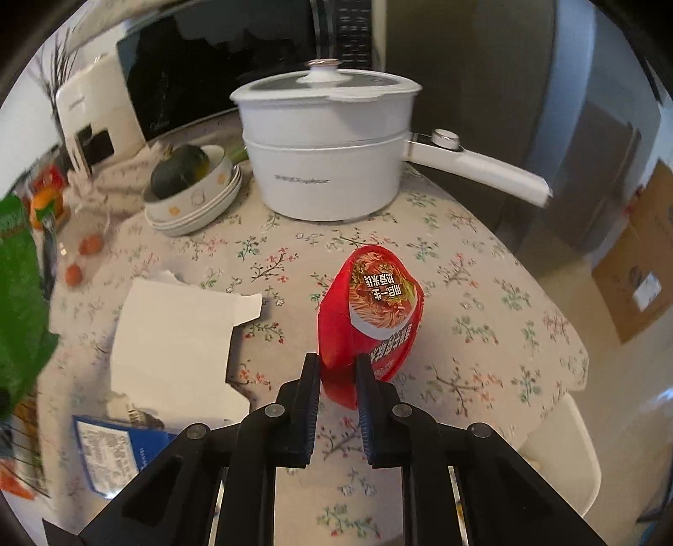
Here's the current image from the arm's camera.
- Camera distance of the thin red noodle-cup lid @ (x=374, y=311)?
- The thin red noodle-cup lid @ (x=374, y=311) sits about 0.125 meters away.
- Would the white pot @ (x=328, y=168) be farther from the viewpoint than the spot at (x=475, y=149)? Answer yes or no.
- no
- What is the distance between the camera and the spot at (x=205, y=410)?
- The camera is 0.185 meters from the spot at (x=205, y=410).
- what is distance of the spot at (x=221, y=127) to the camera
- Depth: 0.377 meters.
